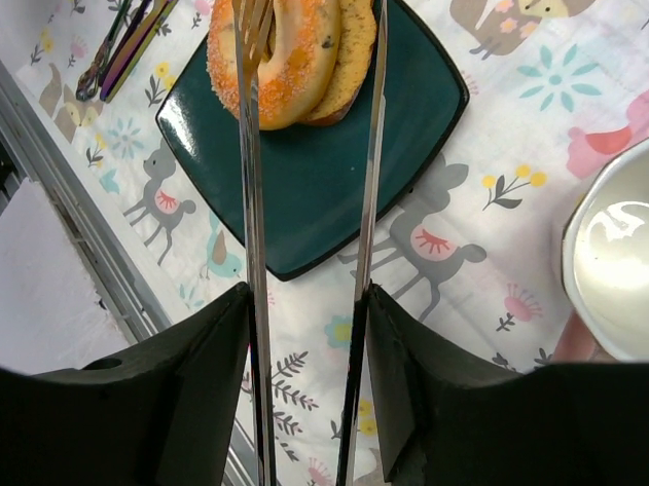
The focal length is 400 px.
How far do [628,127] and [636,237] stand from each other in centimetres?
5.8

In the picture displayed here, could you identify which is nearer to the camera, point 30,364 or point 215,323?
point 215,323

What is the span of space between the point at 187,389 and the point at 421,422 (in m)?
0.044

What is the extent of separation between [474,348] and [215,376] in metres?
0.195

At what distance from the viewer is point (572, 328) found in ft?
0.624

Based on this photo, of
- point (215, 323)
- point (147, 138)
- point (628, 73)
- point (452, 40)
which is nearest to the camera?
point (215, 323)

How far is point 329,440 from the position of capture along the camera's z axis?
294mm

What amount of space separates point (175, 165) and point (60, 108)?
16.1cm

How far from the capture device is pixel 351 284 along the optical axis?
0.279m

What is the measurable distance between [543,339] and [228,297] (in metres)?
0.195

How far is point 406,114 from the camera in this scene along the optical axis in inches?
9.34

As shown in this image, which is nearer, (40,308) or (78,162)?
(78,162)

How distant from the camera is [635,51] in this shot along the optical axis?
208mm

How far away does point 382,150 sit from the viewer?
0.245 meters

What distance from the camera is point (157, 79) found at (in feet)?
1.114

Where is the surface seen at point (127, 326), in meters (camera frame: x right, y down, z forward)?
(-0.184, 0.078, 0.373)

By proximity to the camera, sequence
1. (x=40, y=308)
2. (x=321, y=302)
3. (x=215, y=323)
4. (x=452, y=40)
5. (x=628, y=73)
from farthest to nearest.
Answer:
1. (x=40, y=308)
2. (x=321, y=302)
3. (x=452, y=40)
4. (x=628, y=73)
5. (x=215, y=323)

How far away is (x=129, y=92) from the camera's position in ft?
1.163

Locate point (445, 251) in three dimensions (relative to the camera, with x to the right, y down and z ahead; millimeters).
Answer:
(76, 5, 252)

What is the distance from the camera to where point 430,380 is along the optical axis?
0.208 feet

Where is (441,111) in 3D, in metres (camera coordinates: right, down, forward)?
(0.066, -0.074, 0.228)

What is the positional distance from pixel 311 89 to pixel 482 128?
0.341 feet

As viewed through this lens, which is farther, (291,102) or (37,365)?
(37,365)
